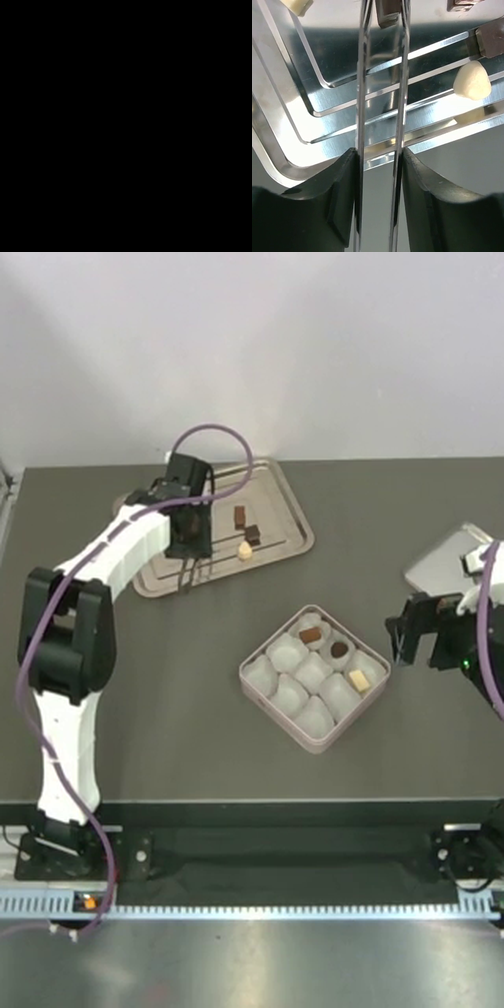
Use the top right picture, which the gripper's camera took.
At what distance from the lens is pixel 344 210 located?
3.78 inches

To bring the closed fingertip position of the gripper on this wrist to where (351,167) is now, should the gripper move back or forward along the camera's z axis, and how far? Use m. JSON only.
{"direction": "back", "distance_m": 0.033}

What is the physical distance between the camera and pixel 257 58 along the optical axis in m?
0.186

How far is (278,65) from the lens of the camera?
18.8cm

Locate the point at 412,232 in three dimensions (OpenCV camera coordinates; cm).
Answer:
(1.7, 5.1, 9.8)

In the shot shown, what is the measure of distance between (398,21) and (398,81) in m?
0.051

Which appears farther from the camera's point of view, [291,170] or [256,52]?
[291,170]

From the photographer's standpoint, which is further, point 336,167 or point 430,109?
point 430,109

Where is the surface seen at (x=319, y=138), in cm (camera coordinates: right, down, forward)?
(-5.8, 1.3, 20.6)

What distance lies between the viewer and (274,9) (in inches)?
6.93

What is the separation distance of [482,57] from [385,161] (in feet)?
0.432

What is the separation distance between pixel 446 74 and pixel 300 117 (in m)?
0.145

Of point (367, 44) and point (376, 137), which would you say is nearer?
point (367, 44)

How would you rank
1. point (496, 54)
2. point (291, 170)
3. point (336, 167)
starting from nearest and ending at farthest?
point (336, 167), point (496, 54), point (291, 170)

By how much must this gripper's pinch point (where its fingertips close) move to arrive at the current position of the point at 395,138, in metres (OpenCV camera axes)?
(0.017, -0.007, 0.054)

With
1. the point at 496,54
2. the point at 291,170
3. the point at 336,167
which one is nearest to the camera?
the point at 336,167

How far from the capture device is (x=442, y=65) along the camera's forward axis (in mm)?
186

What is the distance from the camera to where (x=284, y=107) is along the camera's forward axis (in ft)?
0.647

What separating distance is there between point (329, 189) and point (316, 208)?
0.021 meters

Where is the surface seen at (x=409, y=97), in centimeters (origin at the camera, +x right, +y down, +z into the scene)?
(2.9, -2.6, 19.4)

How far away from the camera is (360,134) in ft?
0.660

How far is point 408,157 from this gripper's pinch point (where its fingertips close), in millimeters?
32

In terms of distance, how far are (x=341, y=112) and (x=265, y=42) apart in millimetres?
92

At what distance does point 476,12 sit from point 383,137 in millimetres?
138

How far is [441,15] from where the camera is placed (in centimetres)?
17.6

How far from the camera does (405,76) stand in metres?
0.189

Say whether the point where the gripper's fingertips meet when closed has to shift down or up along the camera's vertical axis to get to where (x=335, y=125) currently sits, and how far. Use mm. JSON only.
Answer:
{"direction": "up", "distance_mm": 20}
